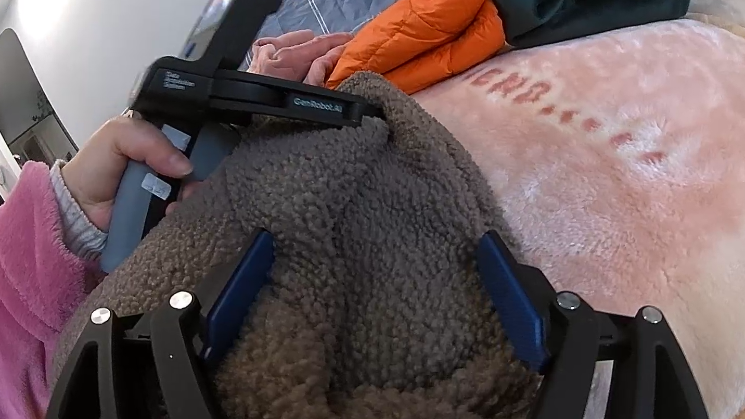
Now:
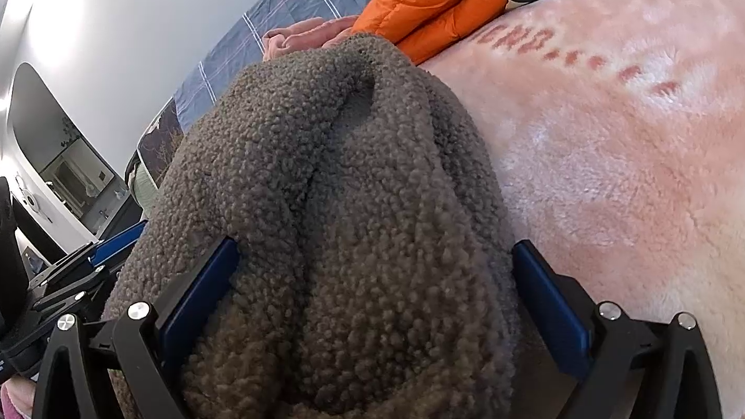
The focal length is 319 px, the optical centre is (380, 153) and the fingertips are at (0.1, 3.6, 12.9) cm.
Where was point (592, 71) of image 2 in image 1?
[585, 132]
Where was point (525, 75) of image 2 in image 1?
[520, 126]
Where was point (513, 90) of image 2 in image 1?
[506, 140]
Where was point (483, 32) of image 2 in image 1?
[477, 73]
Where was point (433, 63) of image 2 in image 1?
[424, 97]
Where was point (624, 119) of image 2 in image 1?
[611, 182]
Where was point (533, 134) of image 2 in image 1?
[525, 186]
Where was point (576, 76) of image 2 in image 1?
[569, 134]
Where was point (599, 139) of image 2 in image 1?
[587, 198]
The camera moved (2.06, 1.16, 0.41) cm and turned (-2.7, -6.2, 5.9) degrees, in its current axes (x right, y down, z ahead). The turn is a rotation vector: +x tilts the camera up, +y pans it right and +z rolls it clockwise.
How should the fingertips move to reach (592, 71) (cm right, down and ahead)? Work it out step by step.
Same point in image 1: (585, 132)
Lens distortion: too large to triangulate
Depth ~ 14.2 cm
Right of the camera ~ 11.6 cm
Down from the camera ~ -4.5 cm
From the fingertips = (right, down, depth) - fingertips = (11.6, -4.5, 14.2) - (0.1, 3.6, 12.9) = (11.5, -8.1, 1.3) cm
Between the fingers? no
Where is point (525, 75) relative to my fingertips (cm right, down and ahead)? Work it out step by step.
Same point in image 1: (520, 126)
Lens distortion: too large to triangulate
Depth ~ 18.7 cm
Right of the camera ~ 9.4 cm
Down from the camera ~ -5.0 cm
From the fingertips = (right, down, depth) - fingertips = (9.4, -5.0, 18.7) - (0.1, 3.6, 12.9) = (9.3, -8.6, 5.8) cm
Between the fingers? no
